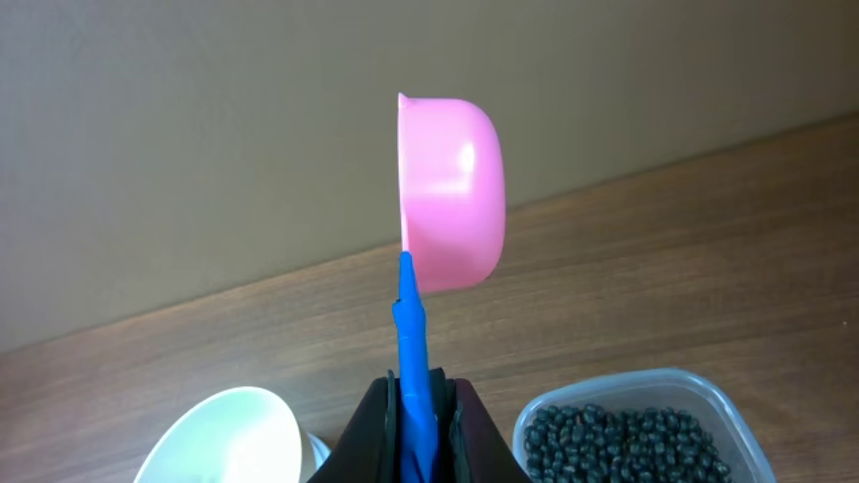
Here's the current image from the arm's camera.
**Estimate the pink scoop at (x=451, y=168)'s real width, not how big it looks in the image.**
3.2 cm

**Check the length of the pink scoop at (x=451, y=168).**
5.9 cm

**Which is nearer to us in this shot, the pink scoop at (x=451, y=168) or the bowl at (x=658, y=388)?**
the pink scoop

